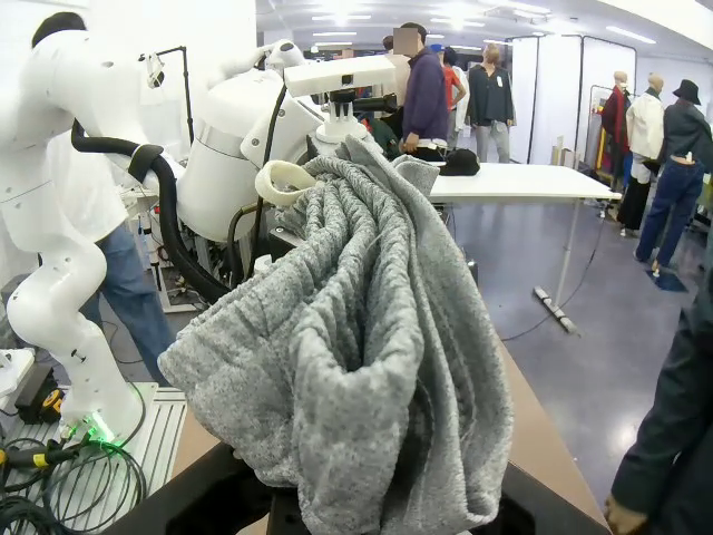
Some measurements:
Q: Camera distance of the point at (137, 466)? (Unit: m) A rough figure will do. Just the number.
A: 0.64
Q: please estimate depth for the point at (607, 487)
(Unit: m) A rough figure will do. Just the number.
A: 1.20
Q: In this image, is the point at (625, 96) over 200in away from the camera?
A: no
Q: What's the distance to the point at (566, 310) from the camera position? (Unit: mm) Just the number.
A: 2265
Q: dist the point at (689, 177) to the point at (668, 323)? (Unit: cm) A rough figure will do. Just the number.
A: 107
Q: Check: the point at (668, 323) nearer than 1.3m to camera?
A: no
